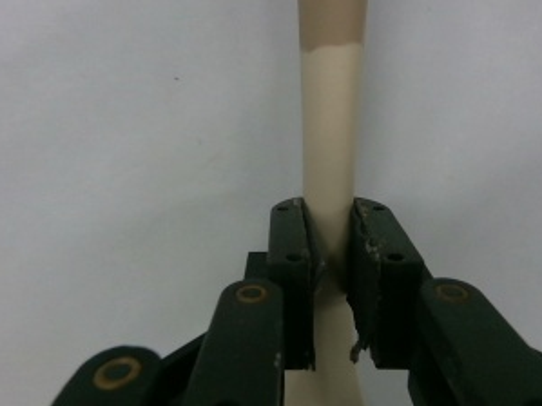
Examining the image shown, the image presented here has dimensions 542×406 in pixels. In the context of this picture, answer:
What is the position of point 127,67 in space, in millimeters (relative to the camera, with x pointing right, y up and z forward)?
(-46, 44, 130)

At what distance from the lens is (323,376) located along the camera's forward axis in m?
0.110

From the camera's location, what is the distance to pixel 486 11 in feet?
0.414

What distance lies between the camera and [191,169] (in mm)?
129

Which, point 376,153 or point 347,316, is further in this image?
point 376,153

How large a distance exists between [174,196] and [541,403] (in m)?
0.108

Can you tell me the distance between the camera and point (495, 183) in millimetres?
126

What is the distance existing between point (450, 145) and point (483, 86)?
0.075 feet

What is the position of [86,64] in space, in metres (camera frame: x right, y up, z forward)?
(-0.059, 0.045, 0.130)

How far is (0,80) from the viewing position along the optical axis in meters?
0.131

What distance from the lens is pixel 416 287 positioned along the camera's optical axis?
0.241 feet

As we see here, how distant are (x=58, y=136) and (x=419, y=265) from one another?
11.7cm

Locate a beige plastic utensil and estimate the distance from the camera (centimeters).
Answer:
(329, 167), 9.4 centimeters

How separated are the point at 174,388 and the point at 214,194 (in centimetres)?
7.3

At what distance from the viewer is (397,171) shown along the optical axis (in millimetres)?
127

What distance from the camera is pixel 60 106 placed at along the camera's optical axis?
13.1 cm
